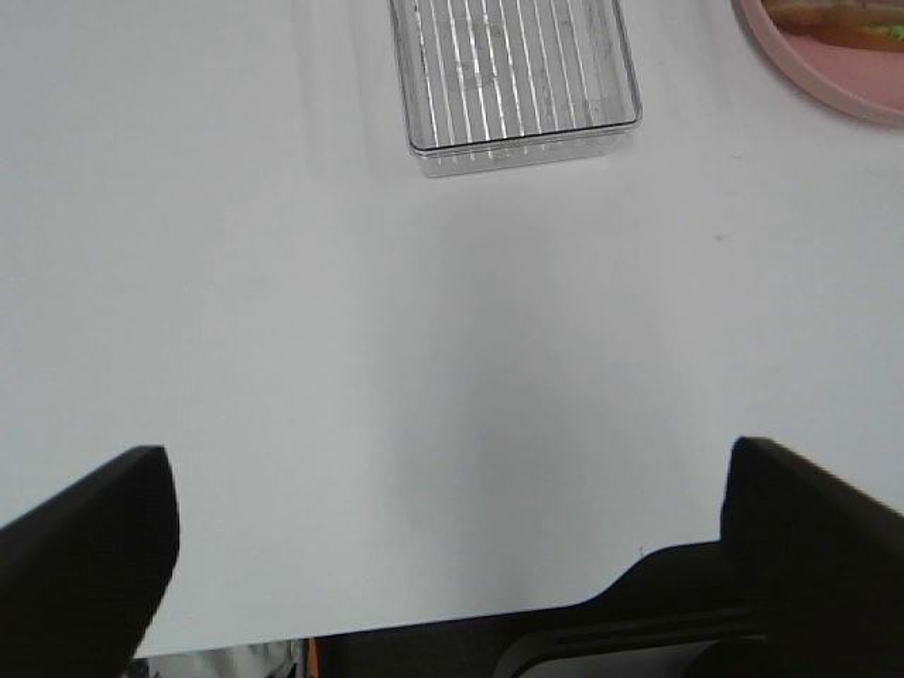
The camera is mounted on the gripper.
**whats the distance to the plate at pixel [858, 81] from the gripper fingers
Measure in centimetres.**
44.5 cm.

